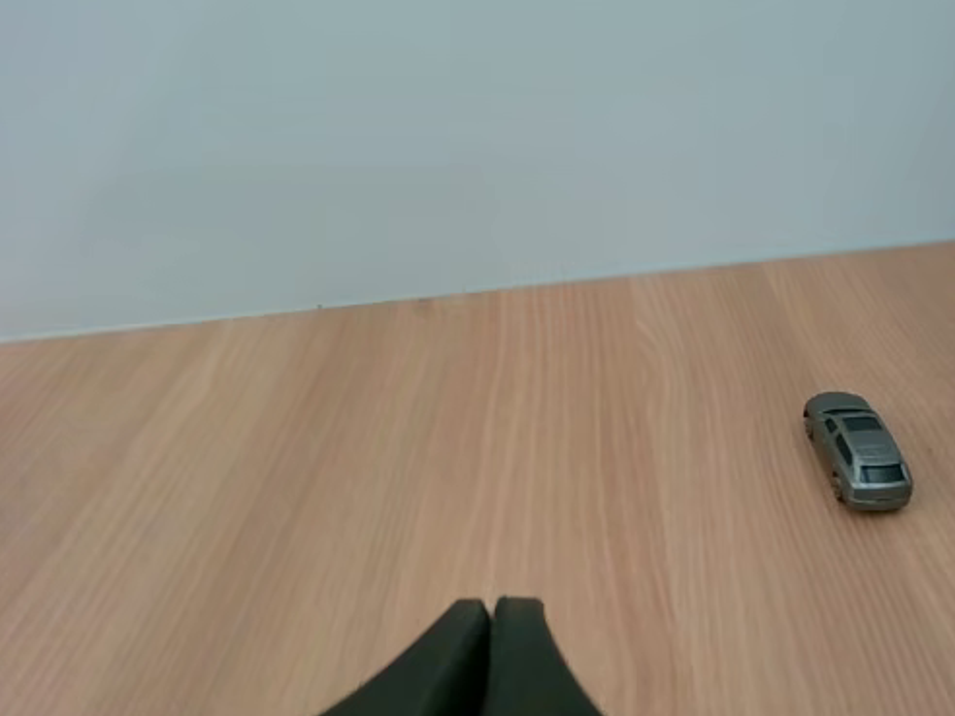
For my lab report, what is the width of the small grey toy car? No need to be exact. -> 3 cm.
